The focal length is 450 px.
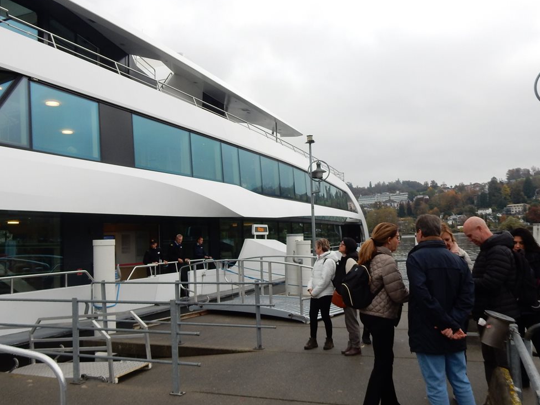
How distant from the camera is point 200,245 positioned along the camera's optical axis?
12.6 meters

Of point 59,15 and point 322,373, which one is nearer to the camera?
point 322,373

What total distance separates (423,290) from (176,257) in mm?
8798

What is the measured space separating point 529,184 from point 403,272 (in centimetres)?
596

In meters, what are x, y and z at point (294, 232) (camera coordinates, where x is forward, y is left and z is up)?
(19.29, -1.01, -1.30)

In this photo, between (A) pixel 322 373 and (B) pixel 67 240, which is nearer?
(A) pixel 322 373

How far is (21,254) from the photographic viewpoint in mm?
7698

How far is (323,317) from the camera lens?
258 inches

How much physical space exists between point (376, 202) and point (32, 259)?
41.4m

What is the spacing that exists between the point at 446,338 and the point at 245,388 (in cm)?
251

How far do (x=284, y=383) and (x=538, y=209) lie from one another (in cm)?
519

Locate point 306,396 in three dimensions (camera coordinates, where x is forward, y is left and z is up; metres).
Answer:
(4.69, -0.38, -2.01)

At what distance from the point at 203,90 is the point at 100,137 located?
7482 millimetres

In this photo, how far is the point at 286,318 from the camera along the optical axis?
8780 millimetres

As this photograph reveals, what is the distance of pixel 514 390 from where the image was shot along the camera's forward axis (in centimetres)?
242

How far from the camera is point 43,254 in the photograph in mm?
8171

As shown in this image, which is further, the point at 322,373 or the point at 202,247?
the point at 202,247

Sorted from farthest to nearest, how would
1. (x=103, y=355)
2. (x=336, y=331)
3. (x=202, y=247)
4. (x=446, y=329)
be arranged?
(x=202, y=247)
(x=336, y=331)
(x=103, y=355)
(x=446, y=329)

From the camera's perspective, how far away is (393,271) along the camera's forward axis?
12.5 ft

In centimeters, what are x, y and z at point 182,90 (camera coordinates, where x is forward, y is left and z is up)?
(1554, 303, 387)

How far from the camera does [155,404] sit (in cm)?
456

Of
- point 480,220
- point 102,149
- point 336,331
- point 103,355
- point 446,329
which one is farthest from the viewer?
point 102,149

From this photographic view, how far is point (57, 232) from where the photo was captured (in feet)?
27.9
